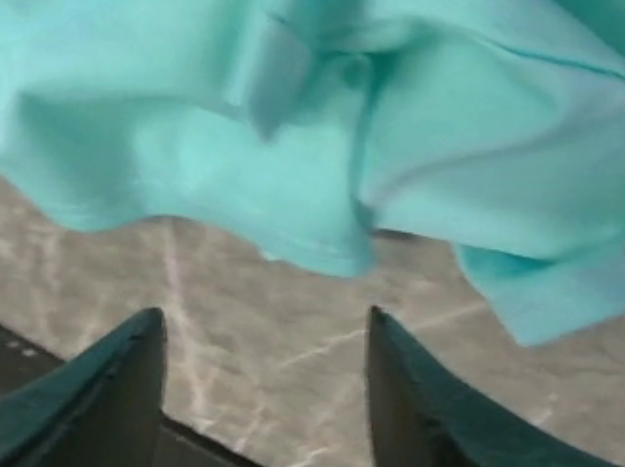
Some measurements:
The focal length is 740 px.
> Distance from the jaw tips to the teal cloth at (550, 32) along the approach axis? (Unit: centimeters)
4.1cm.
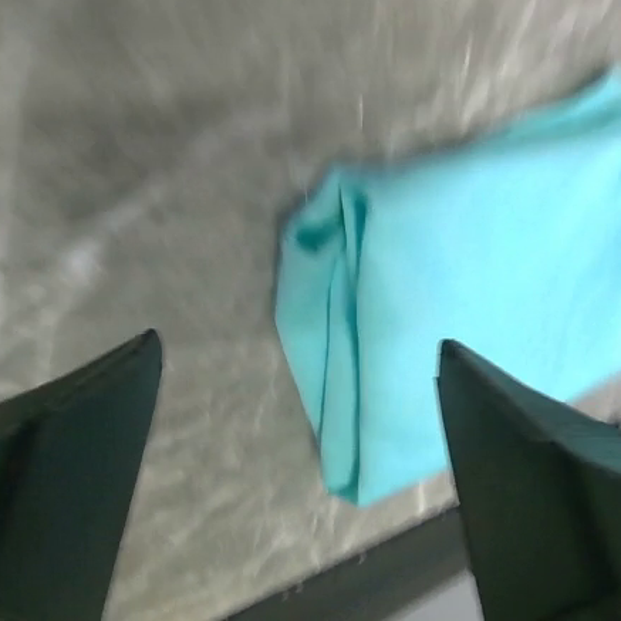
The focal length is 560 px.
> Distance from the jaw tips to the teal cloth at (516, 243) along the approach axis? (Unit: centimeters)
10.9cm.
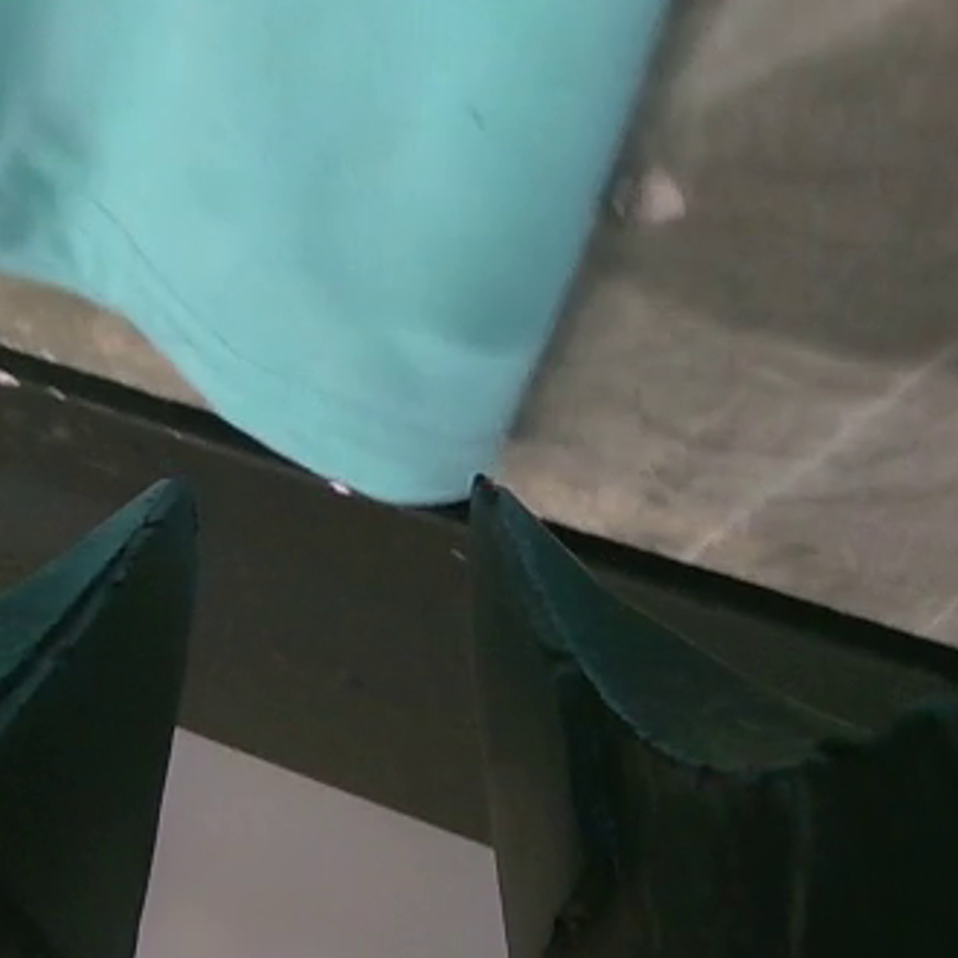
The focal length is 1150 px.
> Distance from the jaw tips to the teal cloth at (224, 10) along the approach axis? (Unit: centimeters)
6.7cm.
